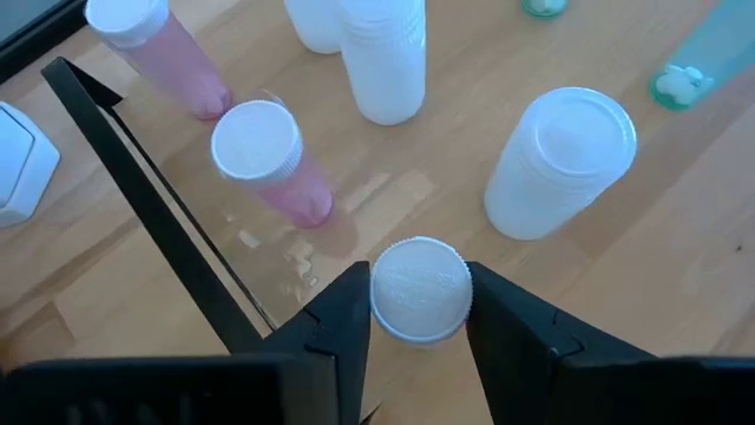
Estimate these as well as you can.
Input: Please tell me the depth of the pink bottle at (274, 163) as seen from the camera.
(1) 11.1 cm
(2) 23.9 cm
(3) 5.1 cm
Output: 1
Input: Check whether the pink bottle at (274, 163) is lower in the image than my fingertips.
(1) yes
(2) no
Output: 2
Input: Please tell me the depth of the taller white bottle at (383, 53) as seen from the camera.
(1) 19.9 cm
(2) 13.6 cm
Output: 2
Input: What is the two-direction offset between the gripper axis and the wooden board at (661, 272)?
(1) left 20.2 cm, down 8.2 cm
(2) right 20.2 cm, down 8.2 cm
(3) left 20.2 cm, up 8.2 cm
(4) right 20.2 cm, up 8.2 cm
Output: 2
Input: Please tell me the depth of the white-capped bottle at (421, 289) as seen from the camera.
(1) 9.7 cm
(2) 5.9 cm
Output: 1
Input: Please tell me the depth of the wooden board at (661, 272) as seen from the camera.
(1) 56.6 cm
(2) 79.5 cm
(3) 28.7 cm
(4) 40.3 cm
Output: 3
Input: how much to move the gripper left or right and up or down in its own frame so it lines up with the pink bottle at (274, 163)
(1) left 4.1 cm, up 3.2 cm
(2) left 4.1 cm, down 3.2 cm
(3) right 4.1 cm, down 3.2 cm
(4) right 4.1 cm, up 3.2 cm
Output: 1
